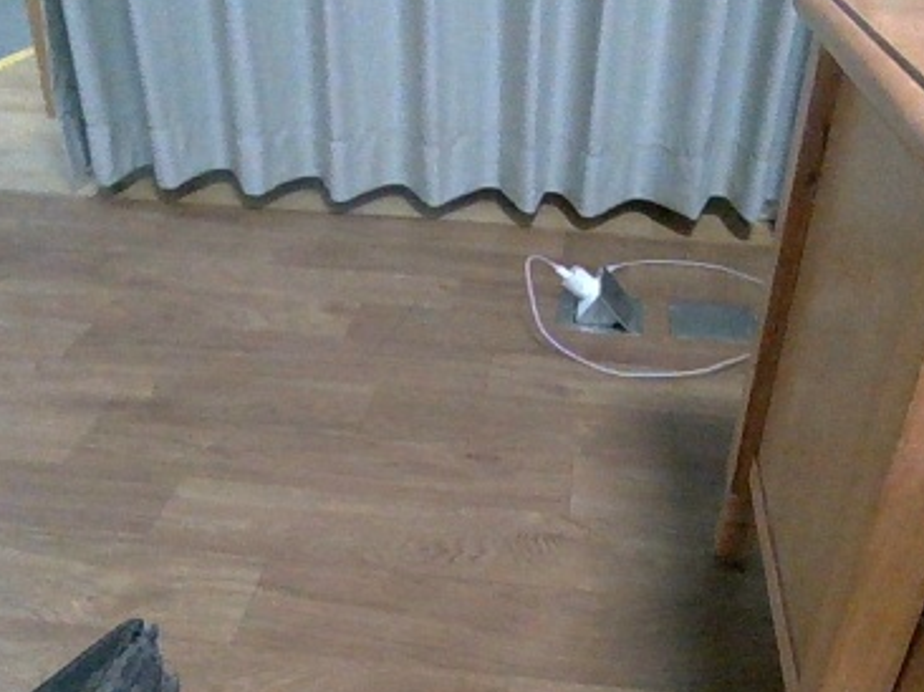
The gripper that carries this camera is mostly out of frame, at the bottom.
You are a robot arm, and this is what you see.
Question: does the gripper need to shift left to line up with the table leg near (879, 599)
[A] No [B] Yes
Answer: [A]

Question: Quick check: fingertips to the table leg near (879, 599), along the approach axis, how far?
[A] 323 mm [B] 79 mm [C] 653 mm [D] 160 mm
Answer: [A]

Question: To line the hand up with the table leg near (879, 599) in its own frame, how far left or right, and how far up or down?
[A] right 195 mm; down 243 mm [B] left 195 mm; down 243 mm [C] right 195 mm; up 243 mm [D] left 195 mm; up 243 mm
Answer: [A]

